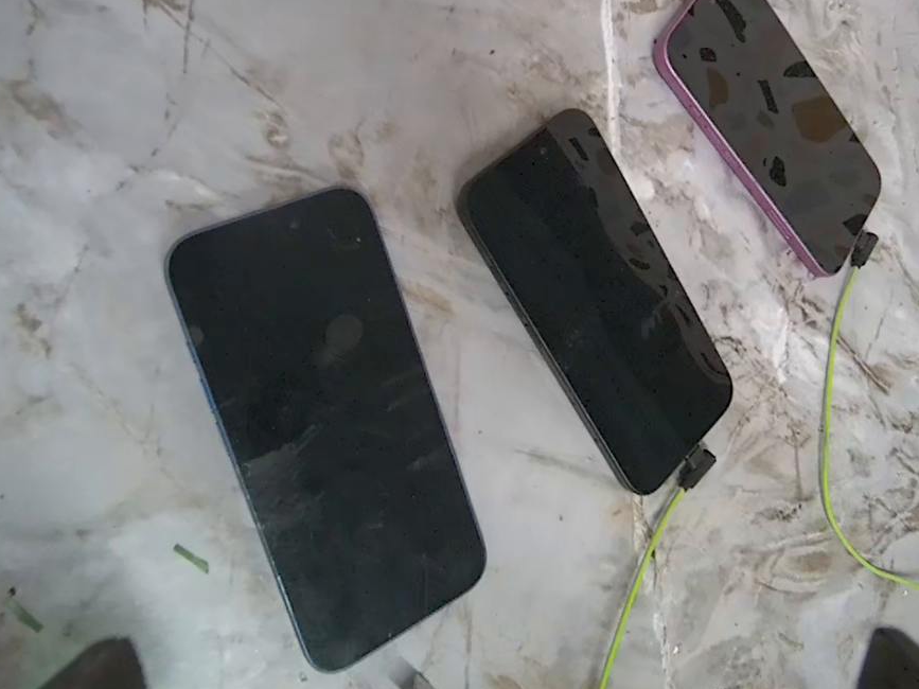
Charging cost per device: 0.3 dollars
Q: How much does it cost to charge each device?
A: It costs 0.3 dollars to charge each device.
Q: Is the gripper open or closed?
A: Open, fingers wide apart
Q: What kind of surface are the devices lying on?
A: They are lying on a pale, marble-patterned surface with brown and grey veins.
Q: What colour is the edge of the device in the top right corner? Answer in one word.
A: Pink
